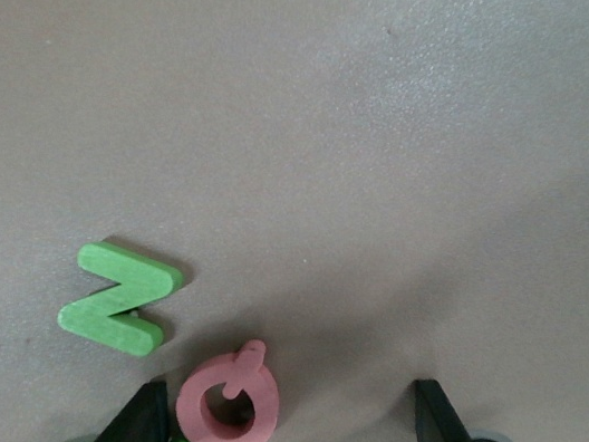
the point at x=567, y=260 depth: 13.4cm
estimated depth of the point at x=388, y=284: 13.9cm
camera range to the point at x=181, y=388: 14.7cm
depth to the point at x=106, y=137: 14.3cm
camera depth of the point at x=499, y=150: 13.3cm
